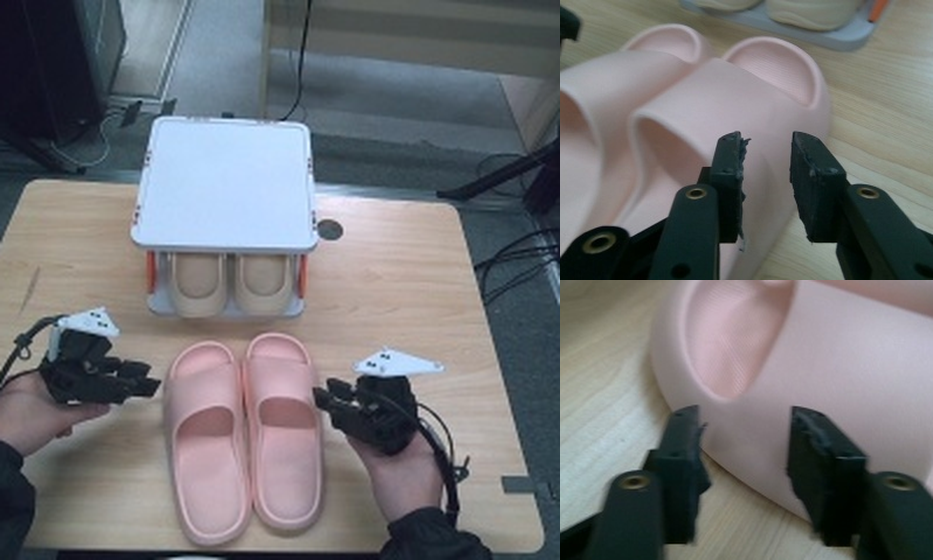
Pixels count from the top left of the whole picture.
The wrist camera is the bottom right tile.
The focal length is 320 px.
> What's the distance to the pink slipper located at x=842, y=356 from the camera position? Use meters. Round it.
Approx. 0.14 meters
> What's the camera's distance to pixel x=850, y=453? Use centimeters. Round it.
Approx. 8 centimeters
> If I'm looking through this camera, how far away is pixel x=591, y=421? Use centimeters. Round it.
Approx. 15 centimeters
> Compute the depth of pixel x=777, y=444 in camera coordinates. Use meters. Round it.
Approx. 0.14 meters
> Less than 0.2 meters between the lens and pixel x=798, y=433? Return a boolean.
True
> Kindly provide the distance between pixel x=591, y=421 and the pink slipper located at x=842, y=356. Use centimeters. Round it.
Approx. 12 centimeters
